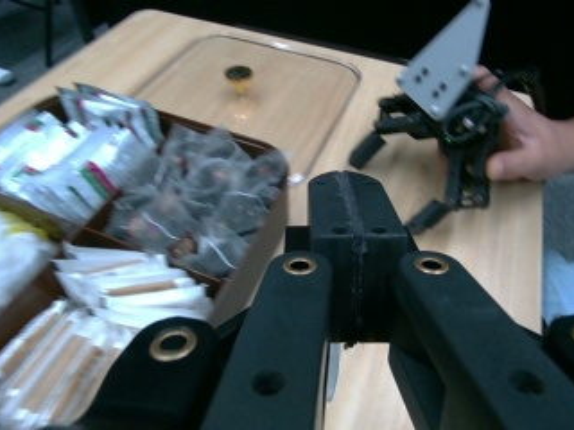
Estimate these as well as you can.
### How far away does the spot at pixel (357, 291) sit from the point where this was shot? (Unit: cm)
8.9 centimeters, roughly.

### Depth reading at the flat white sachets at (137, 285)? (Unit: cm)
26.4 centimeters from the camera.

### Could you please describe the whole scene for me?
A black gripper reaches over a light wooden table, with a divided box of sachets, mesh-like pouches and wrapped sticks on the left. Behind it is a clear, rounded-corner tray with a small gold-coloured object on it. On the right, a person's hand is holding another black gripper-like device with a pale plate attached.

### The spot at pixel (237, 113) or the stick packs at (49, 368): which one is nearer the camera?
Pretty sure it's the stick packs at (49, 368).

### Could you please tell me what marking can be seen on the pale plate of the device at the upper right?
Several small dark holes or dots.

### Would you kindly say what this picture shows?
It shows a black gripper above a wooden table with a compartment box of small packets, a tray, and a hand holding a black mechanical device.

